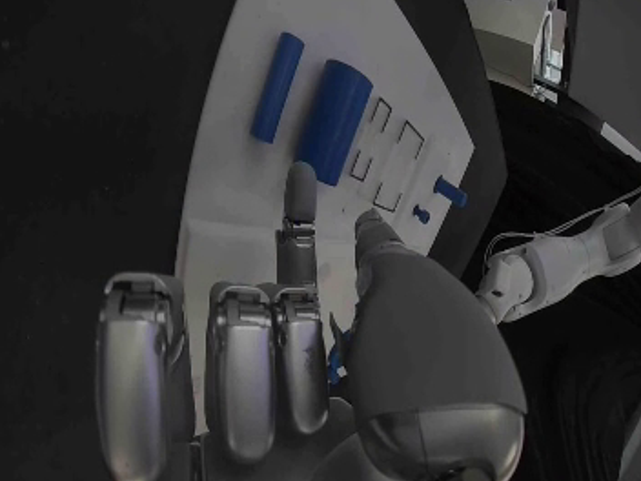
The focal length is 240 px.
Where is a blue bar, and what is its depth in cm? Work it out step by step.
Pixel: (286, 55)
Edge pixels: (261, 138), (293, 38)
Size in pixels = √((293 − 261)² + (138 − 38)²) = 105 px
Actual size ≈ 4.9 cm
Distance = focal length × actual size / size in pixels = 240 × 4.9 / 105 = 11.2 cm
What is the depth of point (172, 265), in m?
0.14
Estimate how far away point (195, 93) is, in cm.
11.0
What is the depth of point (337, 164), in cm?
14.7
